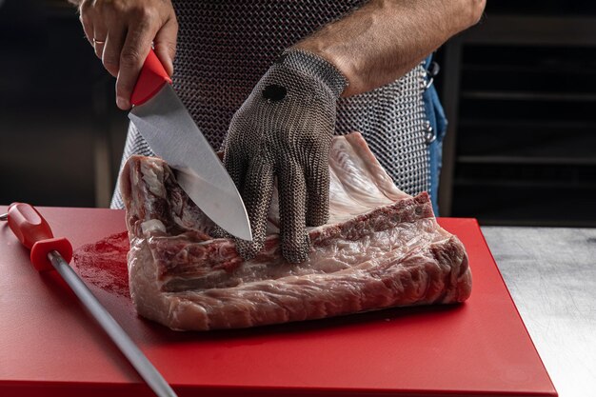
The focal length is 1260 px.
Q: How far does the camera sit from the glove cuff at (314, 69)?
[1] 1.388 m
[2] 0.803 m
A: 1
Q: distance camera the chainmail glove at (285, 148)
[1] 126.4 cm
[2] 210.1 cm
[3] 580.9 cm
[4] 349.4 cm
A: 1
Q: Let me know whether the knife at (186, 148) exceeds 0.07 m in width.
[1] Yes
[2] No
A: 2
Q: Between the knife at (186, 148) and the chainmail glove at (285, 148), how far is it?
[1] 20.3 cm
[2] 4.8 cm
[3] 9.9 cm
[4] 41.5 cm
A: 3
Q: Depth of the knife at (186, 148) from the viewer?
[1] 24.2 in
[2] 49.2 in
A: 2
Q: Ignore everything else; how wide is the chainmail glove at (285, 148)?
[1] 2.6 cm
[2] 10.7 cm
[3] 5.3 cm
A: 2
